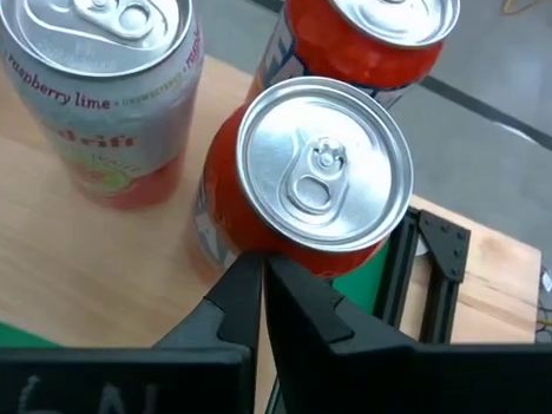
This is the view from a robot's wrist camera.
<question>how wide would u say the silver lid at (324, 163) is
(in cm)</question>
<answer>5.3 cm</answer>
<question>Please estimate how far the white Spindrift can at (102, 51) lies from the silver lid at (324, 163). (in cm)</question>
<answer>7.0 cm</answer>
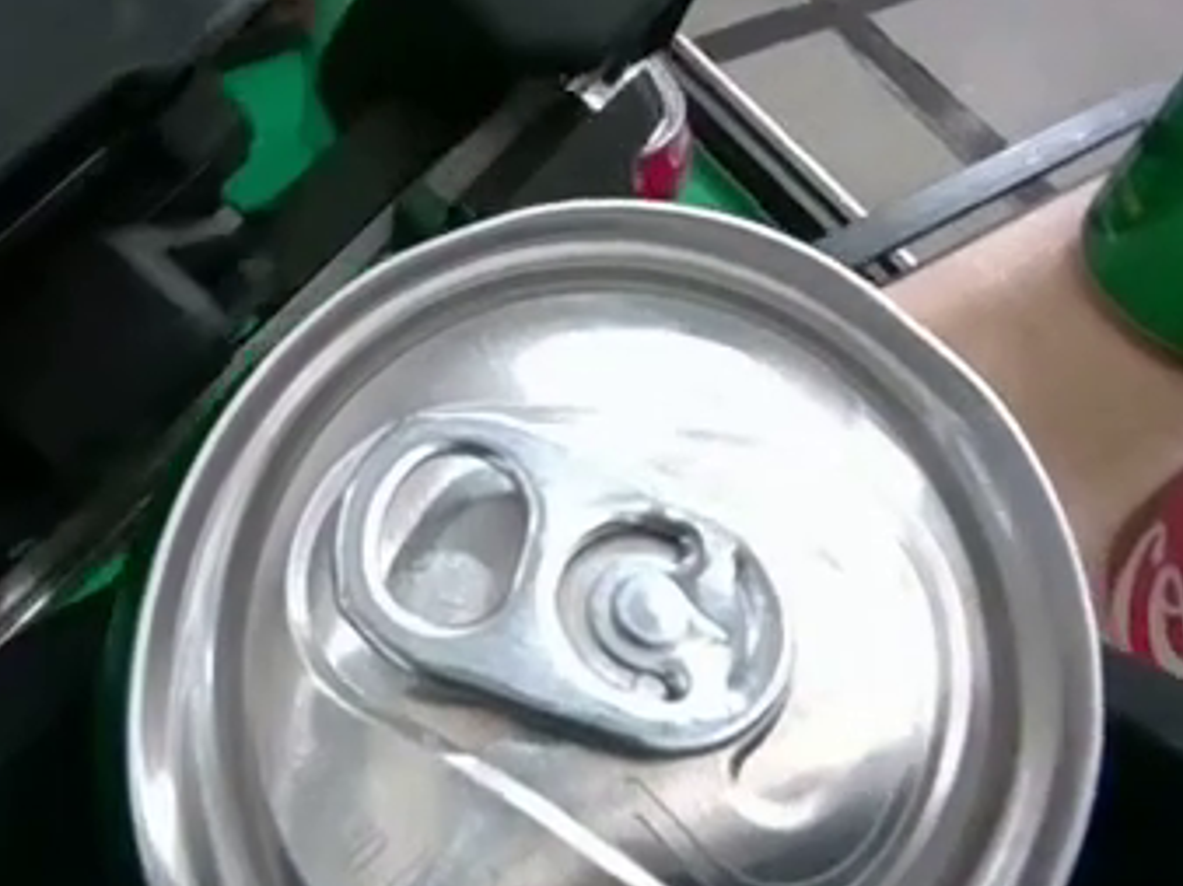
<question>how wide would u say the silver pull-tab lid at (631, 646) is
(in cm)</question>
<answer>1.6 cm</answer>
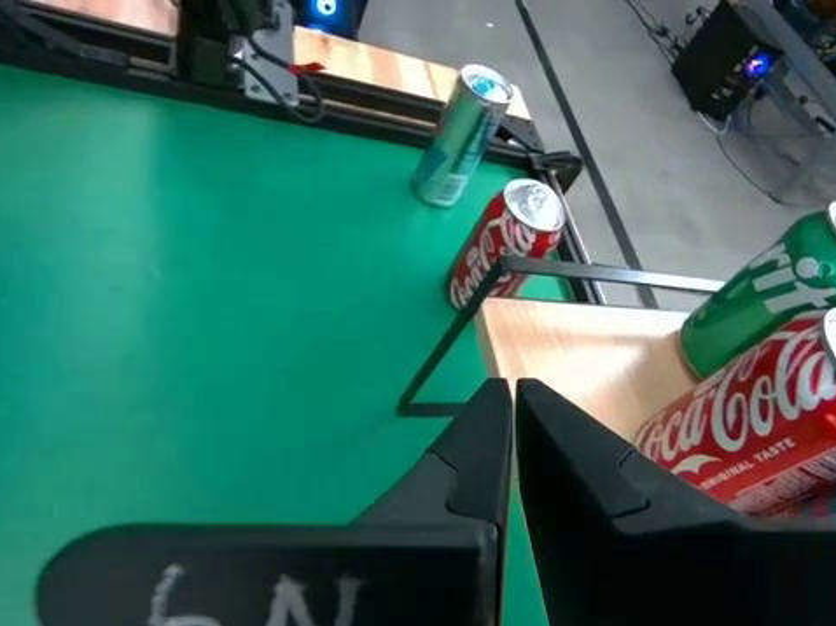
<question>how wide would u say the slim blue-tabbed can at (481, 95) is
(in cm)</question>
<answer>4.8 cm</answer>
